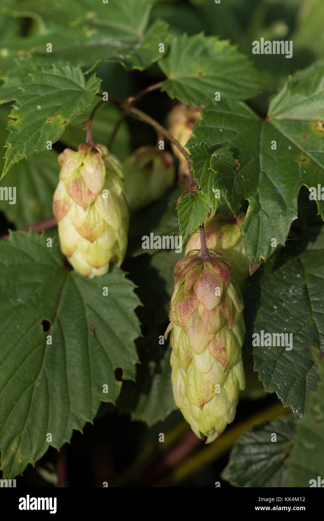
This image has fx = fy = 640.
est. distance the dark green leaf at (208, 71) to the green hop cone at (207, 342) (millimeters) = 79
estimated depth of the dark green leaf at (208, 71) (millimeters) = 172
3D dist pixel (200, 279) to pixel (218, 319) (millimeters) = 9
estimated depth of the green hop cone at (207, 342) (millimeters) = 131
measured depth of pixel (200, 279) (millimeters) = 131
distance camera to pixel (218, 319) (millimeters) = 131
farther object (pixel (52, 427) | pixel (43, 187)) = pixel (43, 187)
pixel (52, 427) / pixel (43, 187) distance (millimeters) = 87
